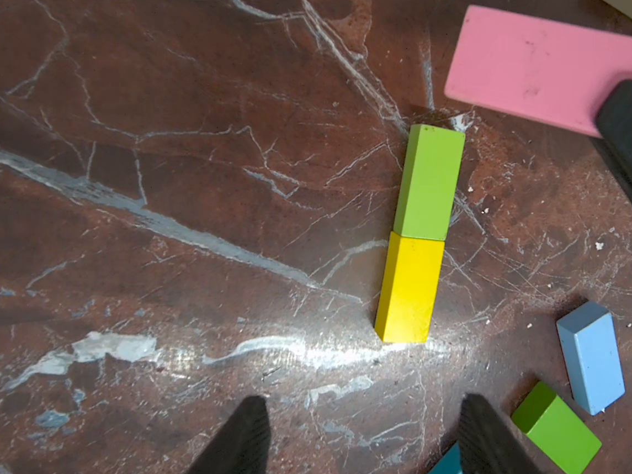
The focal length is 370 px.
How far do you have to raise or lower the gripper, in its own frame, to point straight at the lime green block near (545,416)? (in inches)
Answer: down 4.6
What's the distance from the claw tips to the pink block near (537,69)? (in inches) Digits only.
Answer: 4.4
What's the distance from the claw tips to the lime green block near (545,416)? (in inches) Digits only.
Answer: 7.0
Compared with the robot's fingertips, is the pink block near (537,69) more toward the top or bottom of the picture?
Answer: top
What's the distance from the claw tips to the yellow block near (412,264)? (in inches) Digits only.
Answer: 3.6
